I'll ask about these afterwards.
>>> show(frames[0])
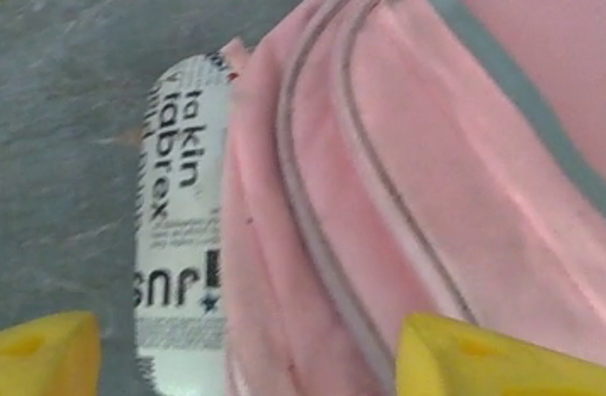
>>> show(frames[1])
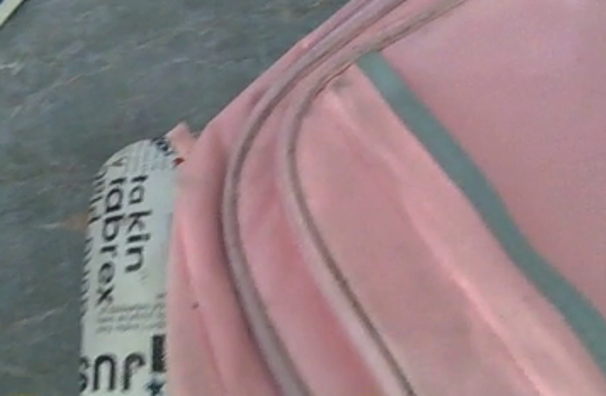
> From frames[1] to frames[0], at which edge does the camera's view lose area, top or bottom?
top
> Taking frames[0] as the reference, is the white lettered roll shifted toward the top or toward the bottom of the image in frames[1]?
toward the bottom
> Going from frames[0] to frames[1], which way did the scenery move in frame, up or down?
down
